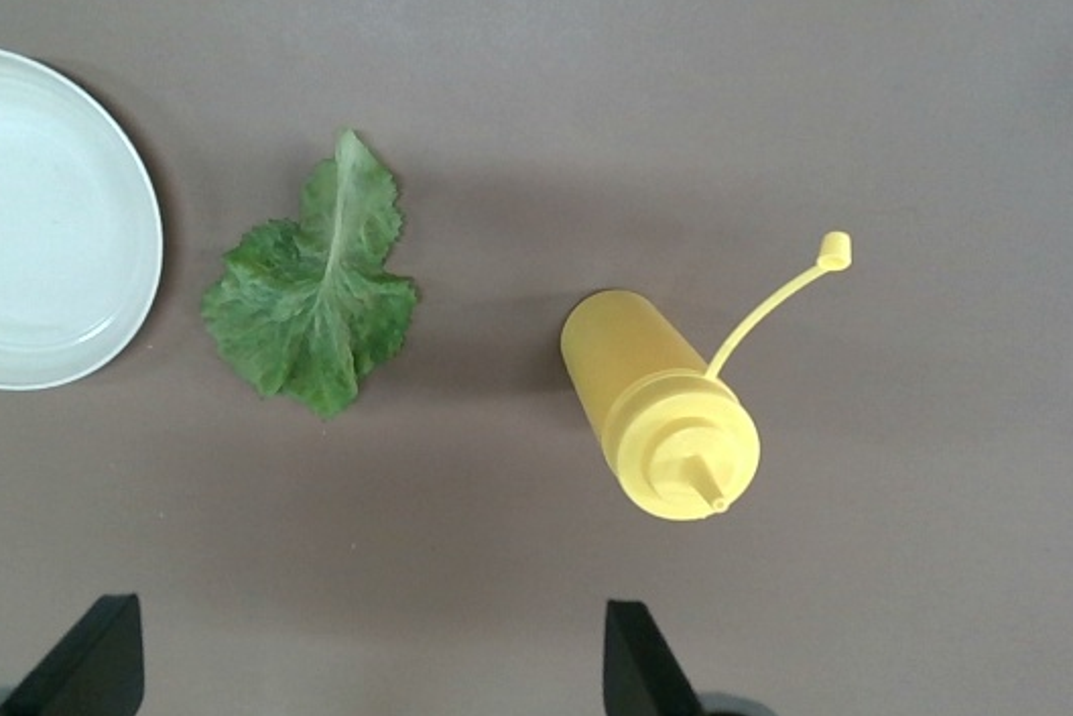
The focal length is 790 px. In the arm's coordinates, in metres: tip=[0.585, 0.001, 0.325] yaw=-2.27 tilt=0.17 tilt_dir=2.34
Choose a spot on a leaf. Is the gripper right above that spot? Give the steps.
Leaf: at (303, 314)
Spot straight below the gripper: (419, 279)
Error right in the image: about -0.069 m
Error up in the image: about -0.016 m
Image right, in the arm's axes = (cos(yaw), sin(yaw)) = (cos(-2.27), sin(-2.27)) = (-0.644, -0.765)
Image up, in the arm's axes = (-sin(yaw), cos(yaw)) = (0.765, -0.644)
Move = error right * image right + error up * image up = -0.069 * (-0.644, -0.765) + (-0.016) * (0.765, -0.644) = (0.032, 0.063) m
New position = tip + move = (0.585, 0.001) + (0.032, 0.063) = (0.617, 0.064) m
Length of the move = sqrt(0.032^2 + 0.063^2) = 0.071 m
Lined up (within 0.02 m)? 0.071 >= 0.02, so no
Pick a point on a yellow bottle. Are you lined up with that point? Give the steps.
Yellow bottle: at (679, 440)
Spot straight below the gripper: (419, 279)
Error right in the image: about 0.111 m
Error up in the image: about -0.031 m
Image right, in the arm's axes = (cos(yaw), sin(yaw)) = (cos(-2.27), sin(-2.27)) = (-0.644, -0.765)
Image up, in the arm's axes = (-sin(yaw), cos(yaw)) = (0.765, -0.644)
Move = error right * image right + error up * image up = 0.111 * (-0.644, -0.765) + (-0.031) * (0.765, -0.644) = (-0.095, -0.065) m
New position = tip + move = (0.585, 0.001) + (-0.095, -0.065) = (0.490, -0.064) m
Length of the move = sqrt((-0.095)^2 + (-0.065)^2) = 0.115 m
Lined up (within 0.02 m)? 0.115 >= 0.02, so no
